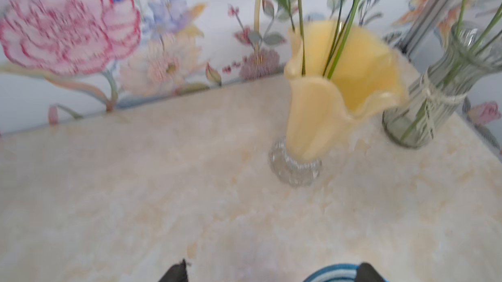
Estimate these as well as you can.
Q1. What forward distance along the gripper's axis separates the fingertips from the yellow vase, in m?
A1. 0.187 meters

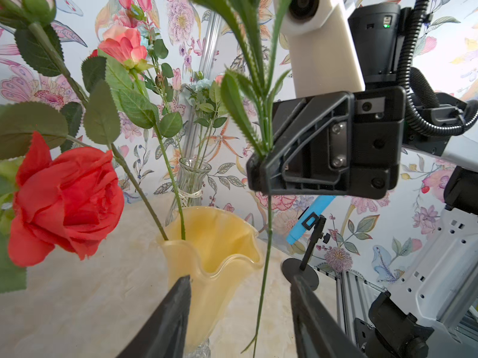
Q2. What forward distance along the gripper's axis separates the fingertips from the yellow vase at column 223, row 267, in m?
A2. 0.094 meters

